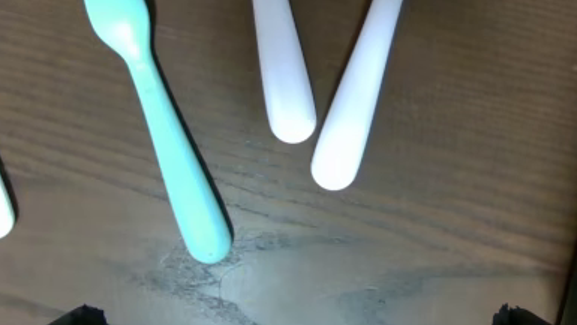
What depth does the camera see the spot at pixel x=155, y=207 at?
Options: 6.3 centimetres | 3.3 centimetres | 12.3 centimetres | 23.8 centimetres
23.8 centimetres
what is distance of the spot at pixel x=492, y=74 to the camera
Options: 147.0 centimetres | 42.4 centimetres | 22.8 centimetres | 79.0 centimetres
22.8 centimetres
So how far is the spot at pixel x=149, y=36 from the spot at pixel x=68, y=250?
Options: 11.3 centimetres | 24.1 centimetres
11.3 centimetres
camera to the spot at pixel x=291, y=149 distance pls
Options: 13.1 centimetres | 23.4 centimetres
23.4 centimetres
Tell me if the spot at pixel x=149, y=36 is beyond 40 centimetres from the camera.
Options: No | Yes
No
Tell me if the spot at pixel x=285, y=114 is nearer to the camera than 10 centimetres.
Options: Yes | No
No
